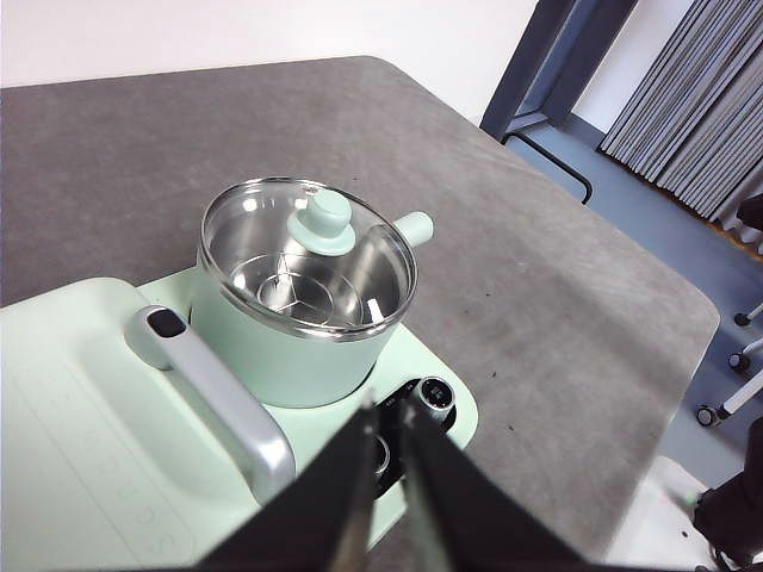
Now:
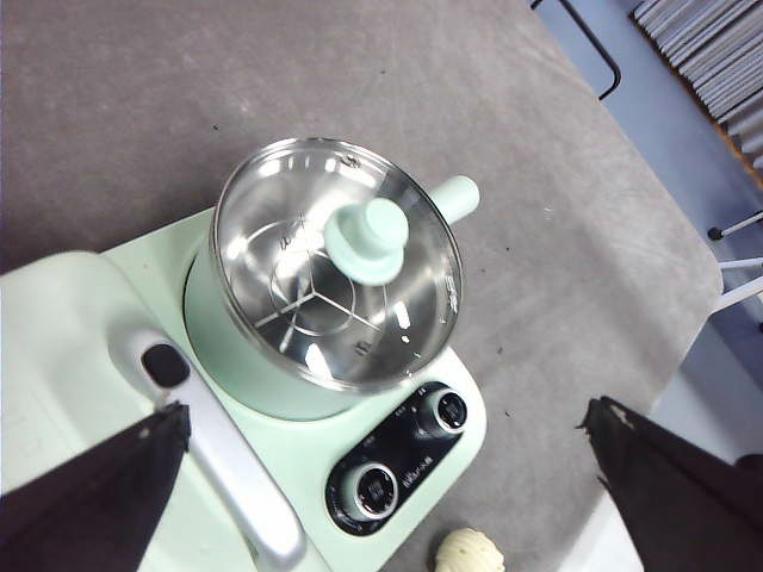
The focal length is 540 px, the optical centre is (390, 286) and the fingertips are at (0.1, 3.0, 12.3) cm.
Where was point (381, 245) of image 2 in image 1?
[332, 217]
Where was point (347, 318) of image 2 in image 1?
[327, 318]
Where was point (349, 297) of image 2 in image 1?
[326, 301]
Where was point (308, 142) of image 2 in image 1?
[269, 181]
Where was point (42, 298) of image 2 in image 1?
[73, 304]
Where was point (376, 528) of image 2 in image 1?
[377, 492]
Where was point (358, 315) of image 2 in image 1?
[335, 314]
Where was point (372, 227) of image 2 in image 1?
[321, 205]
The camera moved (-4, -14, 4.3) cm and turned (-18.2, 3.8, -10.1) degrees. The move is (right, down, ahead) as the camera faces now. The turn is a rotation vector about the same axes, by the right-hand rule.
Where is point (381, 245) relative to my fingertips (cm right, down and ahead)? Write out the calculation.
In image 1: (332, 217)
Lens distortion: small
Without the rotation = (332, 217) rotated by (18.2, -3.8, 10.1) degrees = (318, 14)
Shift in y = 14 - 245 = -231 px
Pixels from centre = 14 - 286 = -272 px
Depth = (focal length * move down - pixels from centre * move ahead) / shift = (540 * (-14) - (-272) * 4.3) / (-231) = (-7560 - (-1169.6)) / (-231) = -6390.4 / (-231) = 27.7 cm
Right of the camera = (x - centre x) * depth / focal length = (381 - 390) * 27.7 / 540 = -0.5 cm
Down from the camera = (y - centre y) * depth / focal length = (245 - 286) * 27.7 / 540 = -2.1 cm
Offset = (right, down, depth) - fingertips = (-0.5, -2.1, 27.7) - (0.1, 3.0, 12.3) = (-0.6, -5.1, 15.4) cm
Between the fingers? no
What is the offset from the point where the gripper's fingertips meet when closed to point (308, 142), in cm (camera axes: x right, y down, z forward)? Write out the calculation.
In image 1: (269, 181)
Lens distortion: small
Without the rotation = (269, 181) rotated by (18.2, -3.8, 10.1) degrees = (252, -46)
Shift in y = -46 - 142 = -188 px
Pixels from centre = -46 - 286 = -332 px
Depth = (focal length * move down - pixels from centre * move ahead) / shift = (540 * (-14) - (-332) * 4.3) / (-188) = (-7560 - (-1427.6)) / (-188) = -6132.4 / (-188) = 32.6 cm
Right of the camera = (x - centre x) * depth / focal length = (308 - 390) * 32.6 / 540 = -5.0 cm
Down from the camera = (y - centre y) * depth / focal length = (142 - 286) * 32.6 / 540 = -8.7 cm
Offset = (right, down, depth) - fingertips = (-5.0, -8.7, 32.6) - (0.1, 3.0, 12.3) = (-5.1, -11.7, 20.3) cm
Between the fingers? no
